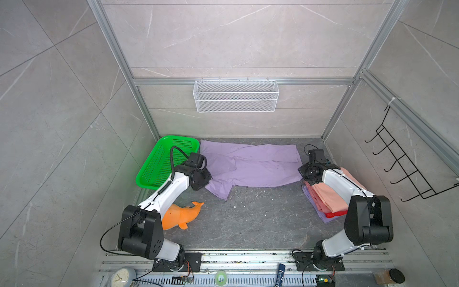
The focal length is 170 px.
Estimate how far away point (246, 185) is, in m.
0.987
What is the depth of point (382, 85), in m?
0.778
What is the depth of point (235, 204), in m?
0.921
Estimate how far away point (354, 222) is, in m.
0.467
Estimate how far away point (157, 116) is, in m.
1.127
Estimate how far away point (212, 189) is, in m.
0.916
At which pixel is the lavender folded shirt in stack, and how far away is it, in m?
(327, 221), 0.858 m
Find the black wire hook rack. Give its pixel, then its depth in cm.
(384, 133), 75.9 cm
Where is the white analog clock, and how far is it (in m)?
(126, 277), 0.681 m
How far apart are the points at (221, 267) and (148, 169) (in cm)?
63.3
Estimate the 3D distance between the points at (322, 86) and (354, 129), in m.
0.308
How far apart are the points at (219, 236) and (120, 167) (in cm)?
59.4
